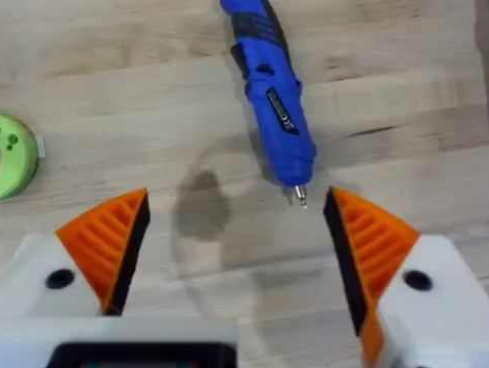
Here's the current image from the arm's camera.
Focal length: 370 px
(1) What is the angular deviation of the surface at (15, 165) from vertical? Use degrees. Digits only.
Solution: 89
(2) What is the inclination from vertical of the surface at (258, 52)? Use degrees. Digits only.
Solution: 76
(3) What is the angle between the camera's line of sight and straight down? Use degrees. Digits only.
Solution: 4
